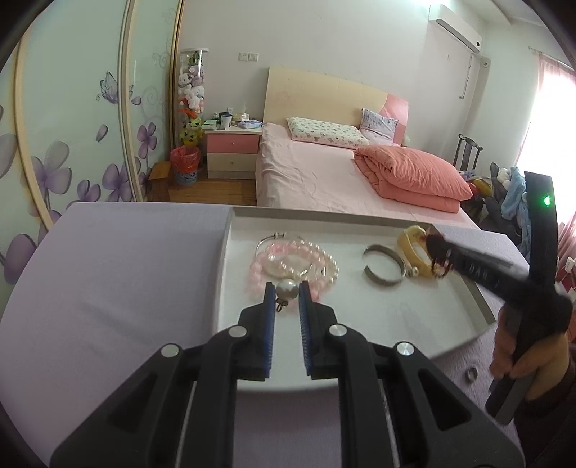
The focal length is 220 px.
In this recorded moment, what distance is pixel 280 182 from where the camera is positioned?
104.9cm

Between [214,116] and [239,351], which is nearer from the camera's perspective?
[239,351]

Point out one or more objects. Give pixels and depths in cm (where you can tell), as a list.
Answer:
- lilac-covered table (118, 273): 19.7 cm
- white tray (323, 217): 29.3 cm
- yellow watch (414, 248): 29.5 cm
- small ring (471, 374)
- silver cuff (383, 268): 26.7 cm
- pink bed (324, 172): 121.2 cm

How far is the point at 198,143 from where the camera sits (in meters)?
1.748

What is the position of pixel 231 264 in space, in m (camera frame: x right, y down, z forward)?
(-0.061, 0.032, 0.236)

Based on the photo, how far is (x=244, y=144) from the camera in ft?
5.527

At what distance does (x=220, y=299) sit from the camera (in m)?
0.180

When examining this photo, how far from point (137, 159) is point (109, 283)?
1.443 metres

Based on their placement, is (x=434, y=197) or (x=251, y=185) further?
(x=251, y=185)

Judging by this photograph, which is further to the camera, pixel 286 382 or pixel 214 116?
pixel 214 116

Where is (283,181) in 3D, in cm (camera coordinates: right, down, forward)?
(-1.8, -26.4, 106.5)

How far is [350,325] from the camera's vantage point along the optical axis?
20.1 cm

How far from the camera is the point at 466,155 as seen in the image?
5.895ft

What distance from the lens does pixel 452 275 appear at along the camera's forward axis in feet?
0.866

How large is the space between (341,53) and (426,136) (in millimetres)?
1433

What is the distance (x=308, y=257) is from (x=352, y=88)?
2.111m

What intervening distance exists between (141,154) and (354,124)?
74.87 inches

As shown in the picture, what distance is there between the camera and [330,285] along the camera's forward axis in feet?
0.775
